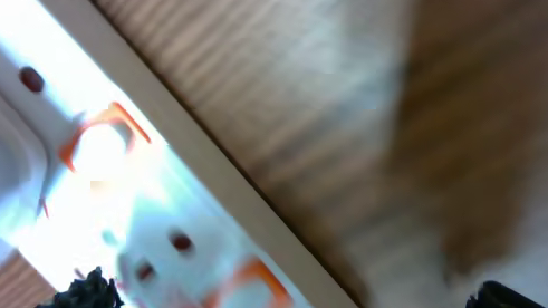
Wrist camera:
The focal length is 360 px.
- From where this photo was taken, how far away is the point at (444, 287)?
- 4.2 in
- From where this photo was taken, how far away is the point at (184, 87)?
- 4.4 in
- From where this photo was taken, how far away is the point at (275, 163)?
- 4.4 in
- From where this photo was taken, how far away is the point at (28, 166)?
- 3.5 in
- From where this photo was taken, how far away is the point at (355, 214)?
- 4.2 in
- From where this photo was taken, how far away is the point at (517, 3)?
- 3.1 in
